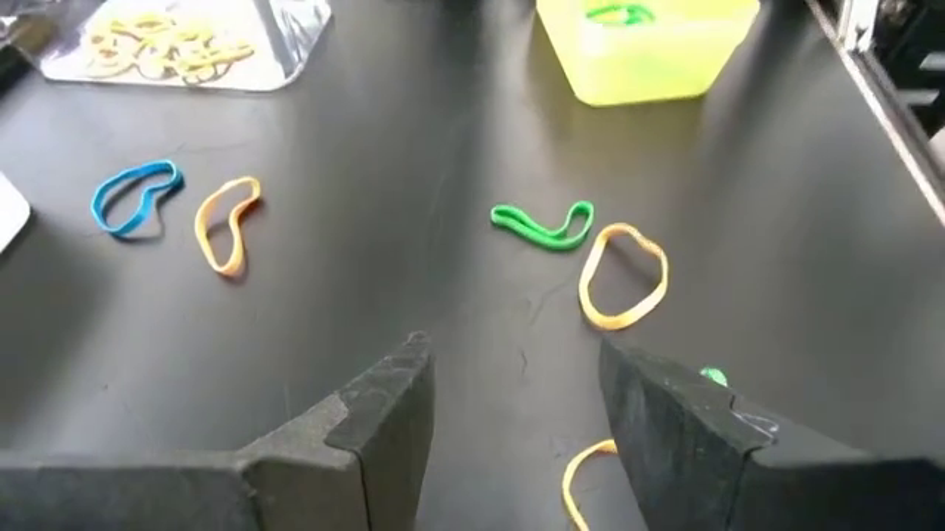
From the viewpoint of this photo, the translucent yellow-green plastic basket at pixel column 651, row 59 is 33.9 cm away.
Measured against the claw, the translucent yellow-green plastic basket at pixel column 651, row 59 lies right.
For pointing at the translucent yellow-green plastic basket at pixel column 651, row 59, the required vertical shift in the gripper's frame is up.
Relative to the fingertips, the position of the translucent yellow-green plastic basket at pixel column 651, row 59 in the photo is higher.
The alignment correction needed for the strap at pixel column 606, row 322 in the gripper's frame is 5.9 cm right and 5.9 cm down.
